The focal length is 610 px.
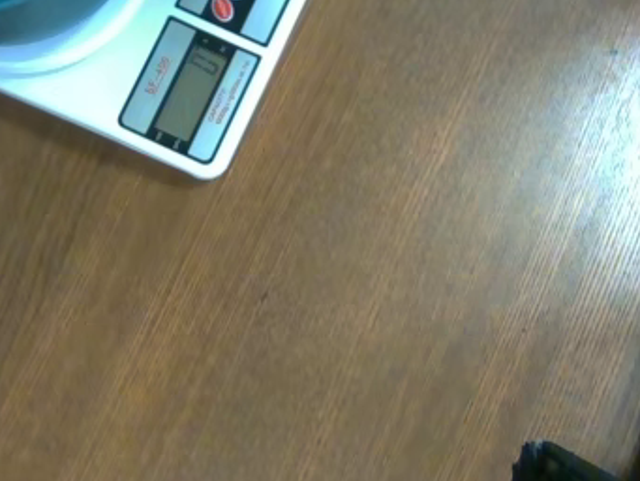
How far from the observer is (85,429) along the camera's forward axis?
307 mm

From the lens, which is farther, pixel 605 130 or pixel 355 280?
pixel 605 130

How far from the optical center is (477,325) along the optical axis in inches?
13.00

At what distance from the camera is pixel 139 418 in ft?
1.02

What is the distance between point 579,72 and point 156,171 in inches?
9.49

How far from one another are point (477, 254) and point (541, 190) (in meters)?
0.05

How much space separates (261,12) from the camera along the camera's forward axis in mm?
337

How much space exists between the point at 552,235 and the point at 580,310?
0.04 meters

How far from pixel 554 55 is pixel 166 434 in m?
0.30

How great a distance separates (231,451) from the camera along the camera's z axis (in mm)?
310

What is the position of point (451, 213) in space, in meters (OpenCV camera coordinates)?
(0.069, -0.014, 0.340)

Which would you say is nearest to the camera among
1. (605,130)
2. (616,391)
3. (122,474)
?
(122,474)

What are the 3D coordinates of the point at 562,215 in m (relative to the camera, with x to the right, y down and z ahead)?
(0.127, -0.013, 0.344)

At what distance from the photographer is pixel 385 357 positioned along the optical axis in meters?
0.32

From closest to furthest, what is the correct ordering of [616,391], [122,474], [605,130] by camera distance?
[122,474] < [616,391] < [605,130]

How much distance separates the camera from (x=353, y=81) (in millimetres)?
350

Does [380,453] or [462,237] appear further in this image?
[462,237]

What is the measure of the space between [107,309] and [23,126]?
11.8 centimetres

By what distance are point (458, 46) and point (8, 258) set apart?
0.918 ft

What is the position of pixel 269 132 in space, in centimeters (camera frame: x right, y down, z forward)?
(-2.9, -6.0, 34.2)

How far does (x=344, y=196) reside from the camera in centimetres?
33.8

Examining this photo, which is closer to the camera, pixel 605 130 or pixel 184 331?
pixel 184 331

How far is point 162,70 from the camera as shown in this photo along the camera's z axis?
1.060 ft
